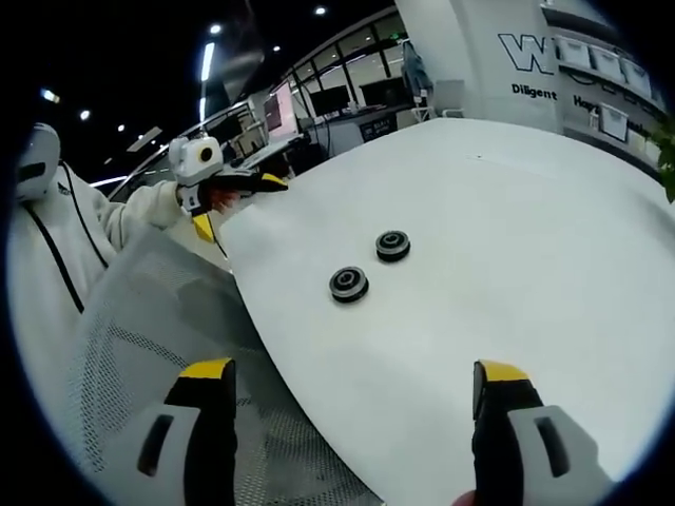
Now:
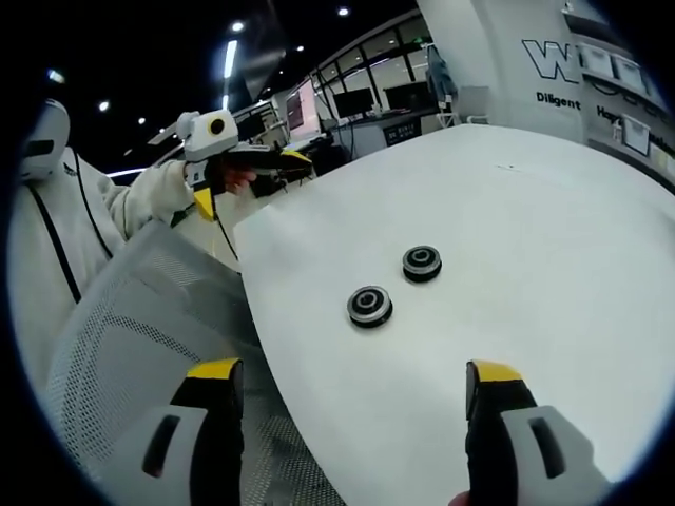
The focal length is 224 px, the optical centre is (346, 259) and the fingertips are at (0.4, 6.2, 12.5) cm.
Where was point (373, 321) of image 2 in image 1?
[351, 296]
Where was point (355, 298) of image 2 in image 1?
[336, 278]
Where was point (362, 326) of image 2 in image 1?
[341, 301]
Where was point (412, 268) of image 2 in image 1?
[384, 249]
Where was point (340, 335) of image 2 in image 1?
[322, 311]
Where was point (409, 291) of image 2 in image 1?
[382, 270]
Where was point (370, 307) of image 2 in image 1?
[348, 284]
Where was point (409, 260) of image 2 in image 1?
[381, 243]
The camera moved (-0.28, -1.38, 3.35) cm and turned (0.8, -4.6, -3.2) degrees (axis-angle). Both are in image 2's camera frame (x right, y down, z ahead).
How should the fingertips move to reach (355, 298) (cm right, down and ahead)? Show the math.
In image 1: (336, 278)
Lens distortion: too large to triangulate
Estimated depth ≈ 22.0 cm
Right of the camera = (x − centre x) × depth / focal length = (355 − 346) × 22.0 / 224 = 0.9 cm
Down from the camera = (y − centre y) × depth / focal length = (298 − 259) × 22.0 / 224 = 3.8 cm
From the fingertips = (right, down, depth) − fingertips = (0.9, 3.8, 22.0) − (0.4, 6.2, 12.5) = (0.5, -2.4, 9.5) cm
Between the fingers? no
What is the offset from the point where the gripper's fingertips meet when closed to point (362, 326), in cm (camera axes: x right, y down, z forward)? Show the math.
In image 1: (341, 301)
Lens distortion: too large to triangulate
Estimated depth ≈ 20.9 cm
Right of the camera = (x − centre x) × depth / focal length = (362 − 346) × 20.9 / 224 = 1.5 cm
Down from the camera = (y − centre y) × depth / focal length = (326 − 259) × 20.9 / 224 = 6.3 cm
From the fingertips = (right, down, depth) − fingertips = (1.5, 6.3, 20.9) − (0.4, 6.2, 12.5) = (1.1, 0.1, 8.4) cm
Between the fingers? no
